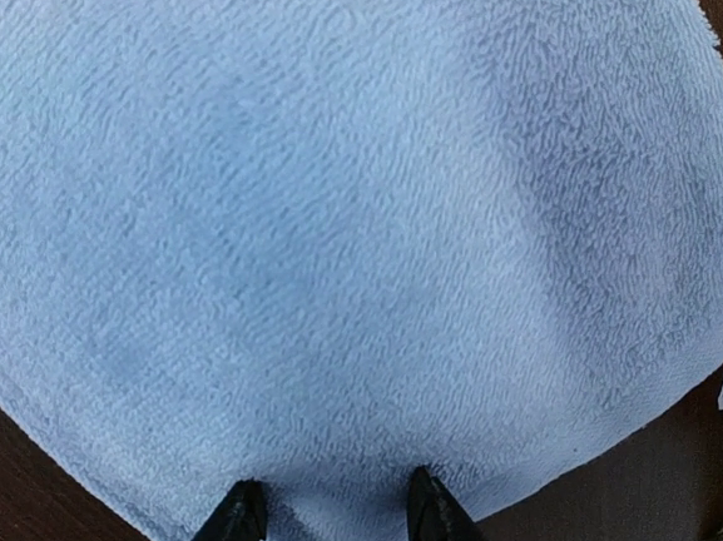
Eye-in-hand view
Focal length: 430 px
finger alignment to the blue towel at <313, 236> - 5 millimeters to the left and 64 millimeters up.
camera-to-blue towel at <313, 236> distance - 70 millimeters.
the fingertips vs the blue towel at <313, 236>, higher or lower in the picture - Lower.
